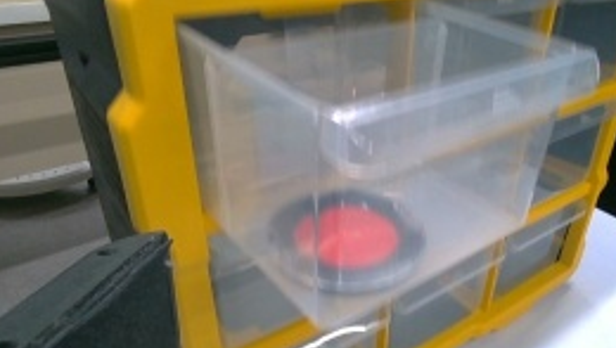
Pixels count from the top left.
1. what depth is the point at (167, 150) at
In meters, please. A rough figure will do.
Approximately 0.20 meters.
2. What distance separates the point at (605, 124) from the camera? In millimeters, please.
Approximately 428 millimeters.
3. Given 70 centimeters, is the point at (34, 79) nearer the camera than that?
No.
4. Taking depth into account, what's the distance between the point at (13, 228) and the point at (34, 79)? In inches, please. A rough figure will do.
Approximately 26 inches.
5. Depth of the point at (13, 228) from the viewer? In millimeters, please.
Approximately 1726 millimeters.
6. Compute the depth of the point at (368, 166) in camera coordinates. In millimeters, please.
Approximately 126 millimeters.
